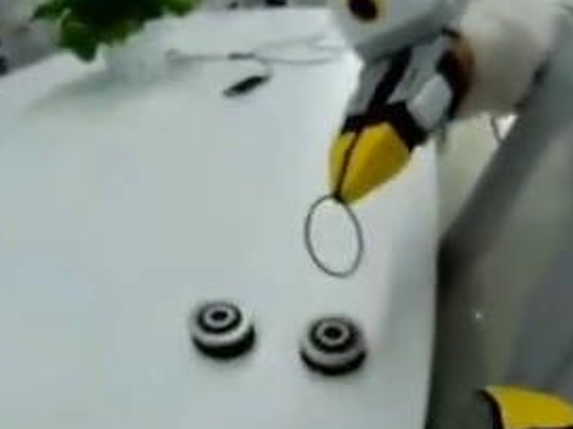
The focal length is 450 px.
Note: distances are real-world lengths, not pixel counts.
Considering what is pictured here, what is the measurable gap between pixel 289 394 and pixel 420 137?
17.6cm

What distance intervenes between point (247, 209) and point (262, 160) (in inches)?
4.26

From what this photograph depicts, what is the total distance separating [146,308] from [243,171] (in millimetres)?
234

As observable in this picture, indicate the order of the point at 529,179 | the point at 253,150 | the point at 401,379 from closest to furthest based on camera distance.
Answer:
1. the point at 401,379
2. the point at 529,179
3. the point at 253,150

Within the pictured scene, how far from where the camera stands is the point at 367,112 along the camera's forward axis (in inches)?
11.22

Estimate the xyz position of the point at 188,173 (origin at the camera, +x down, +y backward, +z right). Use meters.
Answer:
(-0.048, -0.513, -0.114)

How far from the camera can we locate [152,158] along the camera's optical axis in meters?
0.551

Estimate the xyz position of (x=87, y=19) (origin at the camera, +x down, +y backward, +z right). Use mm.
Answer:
(-388, -757, -384)

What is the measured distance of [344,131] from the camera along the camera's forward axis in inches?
11.33

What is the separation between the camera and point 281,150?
560 mm

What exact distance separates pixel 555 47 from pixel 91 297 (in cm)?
43.1

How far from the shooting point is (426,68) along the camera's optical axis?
265 millimetres

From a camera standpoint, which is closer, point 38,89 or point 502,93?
point 502,93

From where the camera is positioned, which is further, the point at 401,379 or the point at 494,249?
the point at 494,249

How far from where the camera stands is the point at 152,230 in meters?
0.414

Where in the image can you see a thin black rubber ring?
(333,240)

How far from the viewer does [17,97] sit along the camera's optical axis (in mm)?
879

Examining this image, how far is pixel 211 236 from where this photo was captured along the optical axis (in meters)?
0.403
